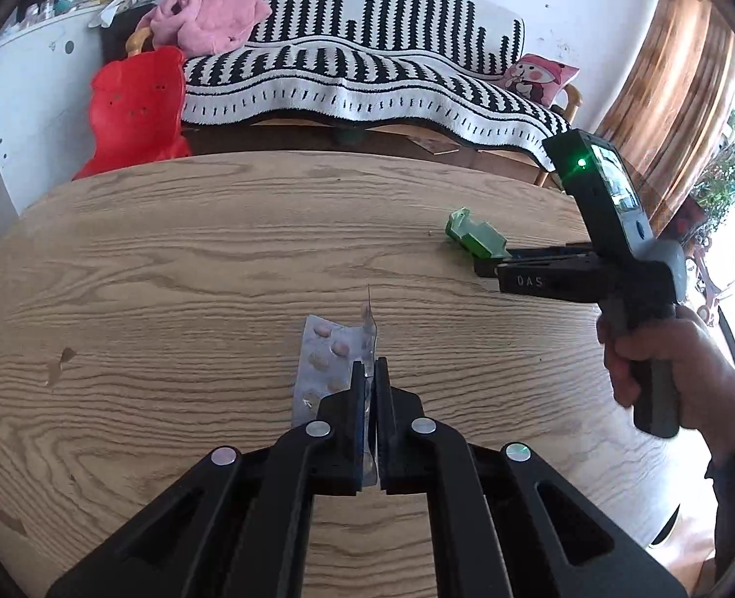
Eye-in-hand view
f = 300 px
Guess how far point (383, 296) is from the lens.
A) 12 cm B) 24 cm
B) 24 cm
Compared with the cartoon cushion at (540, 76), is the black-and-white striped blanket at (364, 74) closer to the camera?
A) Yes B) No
A) Yes
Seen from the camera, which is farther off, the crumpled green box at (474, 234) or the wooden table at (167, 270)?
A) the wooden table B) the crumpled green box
B) the crumpled green box
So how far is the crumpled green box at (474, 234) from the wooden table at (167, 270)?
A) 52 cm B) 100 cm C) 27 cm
C) 27 cm
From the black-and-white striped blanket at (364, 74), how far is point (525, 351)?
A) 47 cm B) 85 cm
B) 85 cm
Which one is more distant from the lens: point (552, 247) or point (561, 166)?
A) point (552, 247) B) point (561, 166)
A) point (552, 247)
